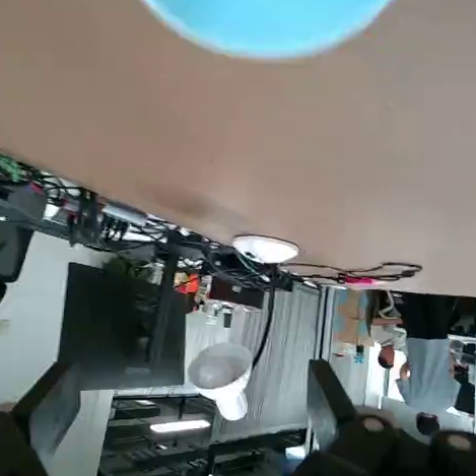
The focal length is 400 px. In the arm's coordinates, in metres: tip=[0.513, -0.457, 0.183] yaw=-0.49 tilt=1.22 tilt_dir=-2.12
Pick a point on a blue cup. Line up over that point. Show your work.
Blue cup: pixel (266, 13)
Going straight down, the gripper lands: above the picture
Offset right in the picture ≈ 0.003 m
Offset up in the picture ≈ -0.025 m
Picture right, in the arm's axes = (cos(yaw), sin(yaw)) = (cos(-0.49), sin(-0.49)) = (0.882, -0.471)
Picture up, in the arm's axes = (-sin(yaw), cos(yaw)) = (0.471, 0.882)
Move = offset right * picture right + offset up * picture up = 0.003 * (0.882, -0.471) + (-0.025) * (0.471, 0.882) = (-0.009, -0.023) m
Target = tip + move = (0.513, -0.457) + (-0.009, -0.023) = (0.504, -0.480) m
Length of the move = sqrt((-0.009)^2 + (-0.023)^2) = 0.025 m
Lined up to begin with (within 0.02 m)? 0.025 >= 0.02, so no
